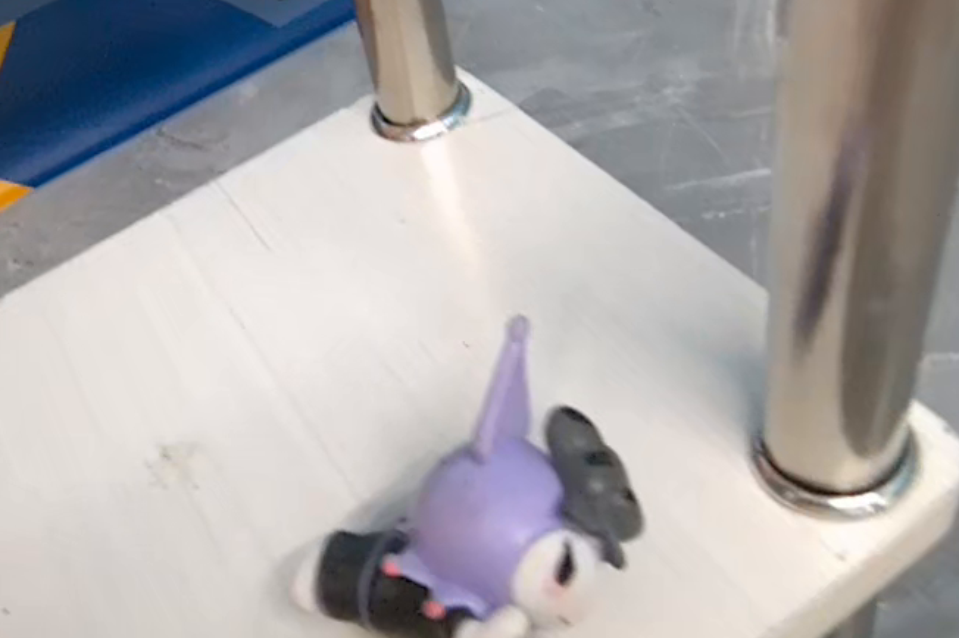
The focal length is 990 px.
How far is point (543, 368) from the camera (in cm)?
22.3
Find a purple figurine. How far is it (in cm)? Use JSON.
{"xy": [480, 574], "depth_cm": 15.9}
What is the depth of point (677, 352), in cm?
21.7
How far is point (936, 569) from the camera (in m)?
0.24
